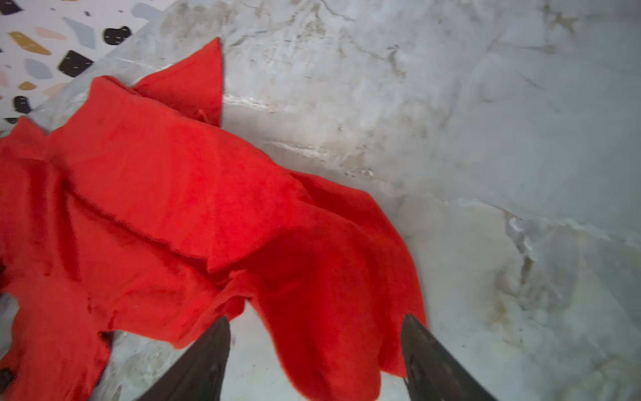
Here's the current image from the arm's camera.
> Of the two, the spot at pixel 573,52 and the spot at pixel 80,384, which is closest to the camera?
Of the spot at pixel 573,52 and the spot at pixel 80,384, the lower depth value goes to the spot at pixel 573,52.
> Where along the depth axis is the spot at pixel 540,271, counting from the camera? Measure in cm.
The camera is separated from the spot at pixel 540,271 by 12.8 centimetres.
> Depth check: which is nearer the camera, the spot at pixel 553,145 or the spot at pixel 204,384?
Comparing how far the spot at pixel 553,145 and the spot at pixel 204,384 are from the camera, the nearer is the spot at pixel 204,384.
> In this image, is the spot at pixel 192,218 over 17 centimetres away from the camera? Yes or no?
Yes
